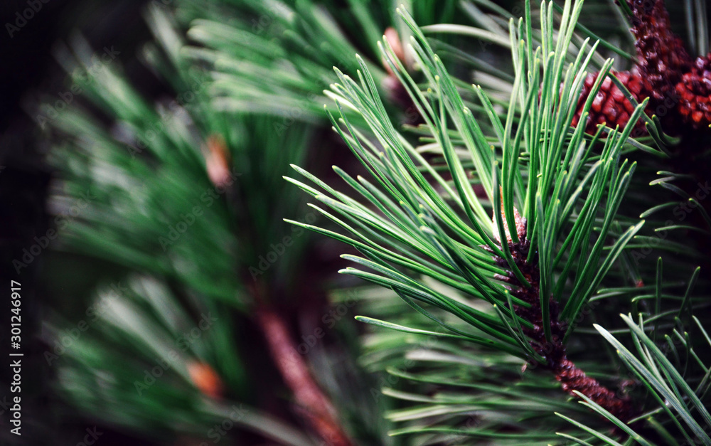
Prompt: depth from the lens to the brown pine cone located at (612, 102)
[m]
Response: 0.175

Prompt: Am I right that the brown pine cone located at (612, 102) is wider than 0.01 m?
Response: Yes.

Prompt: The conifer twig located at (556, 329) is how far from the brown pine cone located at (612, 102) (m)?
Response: 0.074

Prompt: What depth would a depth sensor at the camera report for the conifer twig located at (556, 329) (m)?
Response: 0.168

